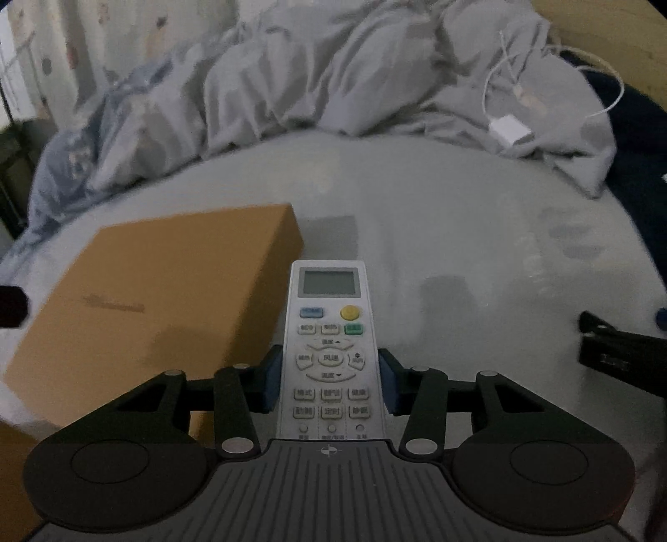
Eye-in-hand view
### Depth of the flat tan cardboard box located at (158, 292) from the viewer? Measure in inches. Roughly is fine.
9

### I'd like the distance from the camera to the pale grey bed sheet located at (458, 217). Measure in inches. Roughly is fine.
11

### what's the gap in depth from point (121, 290) to point (246, 68)
Measure in inches. Roughly is fine.
10

### Please report the distance between the lens and point (450, 262). Measure in inches. Roughly is fine.
10

### camera to the white rectangular plastic remote control located at (329, 354) distance pls
Measure in inches. Roughly is fine.
5

